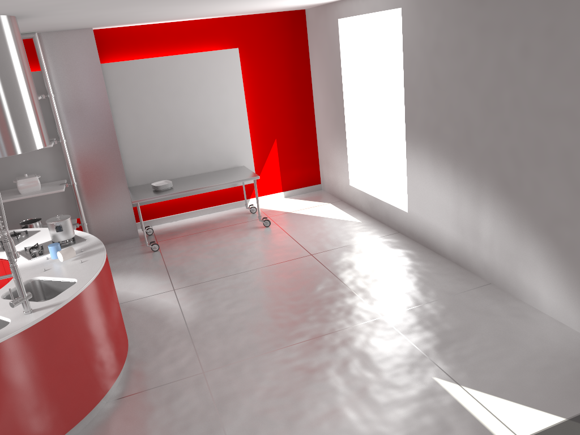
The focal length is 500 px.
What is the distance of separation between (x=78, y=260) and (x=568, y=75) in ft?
11.8

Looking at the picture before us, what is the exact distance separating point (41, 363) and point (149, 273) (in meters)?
2.58

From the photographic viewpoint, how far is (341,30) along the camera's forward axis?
615 cm

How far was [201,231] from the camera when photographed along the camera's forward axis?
21.5ft

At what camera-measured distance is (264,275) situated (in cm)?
512

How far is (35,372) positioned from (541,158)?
3.62 metres

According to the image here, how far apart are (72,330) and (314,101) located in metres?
5.14

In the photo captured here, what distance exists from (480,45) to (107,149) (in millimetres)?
4381

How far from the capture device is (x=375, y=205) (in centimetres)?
621

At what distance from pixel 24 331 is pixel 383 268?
128 inches

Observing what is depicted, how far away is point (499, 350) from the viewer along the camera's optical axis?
3.56 meters

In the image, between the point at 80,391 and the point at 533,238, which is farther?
the point at 533,238

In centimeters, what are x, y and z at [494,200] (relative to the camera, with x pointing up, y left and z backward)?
(14, -171, -420)

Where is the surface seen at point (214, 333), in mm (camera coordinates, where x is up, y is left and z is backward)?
(-968, 624, -4176)

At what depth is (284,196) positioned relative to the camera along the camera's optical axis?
24.8 ft

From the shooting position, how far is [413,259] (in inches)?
200

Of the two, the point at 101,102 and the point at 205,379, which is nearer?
the point at 205,379

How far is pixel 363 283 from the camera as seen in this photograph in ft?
15.5

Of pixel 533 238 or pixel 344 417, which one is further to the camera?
pixel 533 238

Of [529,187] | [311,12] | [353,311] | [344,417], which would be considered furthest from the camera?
[311,12]

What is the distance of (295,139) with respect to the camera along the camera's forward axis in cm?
740

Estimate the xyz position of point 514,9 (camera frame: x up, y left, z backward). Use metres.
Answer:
(1.48, -1.60, -3.58)

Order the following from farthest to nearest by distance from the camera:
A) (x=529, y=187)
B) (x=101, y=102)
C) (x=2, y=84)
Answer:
(x=101, y=102) > (x=529, y=187) > (x=2, y=84)
